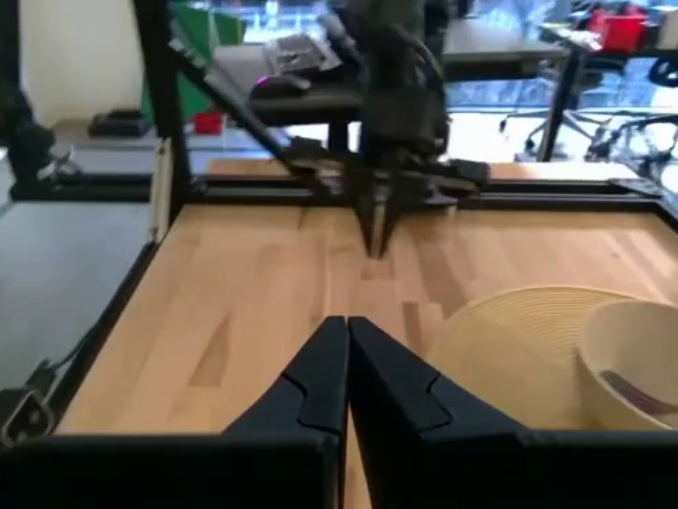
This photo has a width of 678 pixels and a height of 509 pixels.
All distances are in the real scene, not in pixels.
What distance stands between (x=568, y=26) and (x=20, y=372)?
9.566 feet

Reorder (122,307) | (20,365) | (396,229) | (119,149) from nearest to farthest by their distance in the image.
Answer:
(122,307) < (396,229) < (20,365) < (119,149)

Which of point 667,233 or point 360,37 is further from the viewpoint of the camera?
point 667,233

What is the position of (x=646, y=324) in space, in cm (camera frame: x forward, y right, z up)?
(41.7, 26.7, -6.1)

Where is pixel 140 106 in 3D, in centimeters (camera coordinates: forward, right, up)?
(349.1, -156.3, 115.9)

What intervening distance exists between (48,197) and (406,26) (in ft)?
2.067

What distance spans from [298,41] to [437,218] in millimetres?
836

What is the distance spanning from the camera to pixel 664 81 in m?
2.835

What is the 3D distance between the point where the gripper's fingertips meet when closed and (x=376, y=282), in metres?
0.454

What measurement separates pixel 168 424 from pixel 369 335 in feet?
1.159

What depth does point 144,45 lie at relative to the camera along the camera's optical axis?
568mm

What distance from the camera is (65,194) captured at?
707 millimetres

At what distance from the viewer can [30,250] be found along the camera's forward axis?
211.2 cm

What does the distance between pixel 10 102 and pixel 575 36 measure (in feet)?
8.060

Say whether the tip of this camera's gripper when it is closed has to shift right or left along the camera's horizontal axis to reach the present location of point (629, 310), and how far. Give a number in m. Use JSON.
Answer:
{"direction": "right", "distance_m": 0.251}

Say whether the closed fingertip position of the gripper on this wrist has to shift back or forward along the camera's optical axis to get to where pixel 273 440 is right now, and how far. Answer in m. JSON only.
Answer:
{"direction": "back", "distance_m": 0.075}

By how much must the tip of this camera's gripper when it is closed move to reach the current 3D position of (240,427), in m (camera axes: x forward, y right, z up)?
(-0.051, -0.015, -0.003)

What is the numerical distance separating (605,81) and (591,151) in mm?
441

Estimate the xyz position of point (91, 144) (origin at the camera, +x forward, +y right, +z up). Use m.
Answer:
(3.158, -1.781, 0.785)

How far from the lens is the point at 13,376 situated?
1.489 meters

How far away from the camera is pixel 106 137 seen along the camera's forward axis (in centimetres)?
325.1

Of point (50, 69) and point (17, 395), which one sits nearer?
point (17, 395)

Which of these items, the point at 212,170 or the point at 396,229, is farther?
the point at 212,170

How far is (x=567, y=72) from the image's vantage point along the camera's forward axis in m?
2.393

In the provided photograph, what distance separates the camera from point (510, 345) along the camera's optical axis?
478 millimetres

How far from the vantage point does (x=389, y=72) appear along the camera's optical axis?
0.383m

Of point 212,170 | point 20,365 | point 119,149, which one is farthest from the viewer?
point 119,149
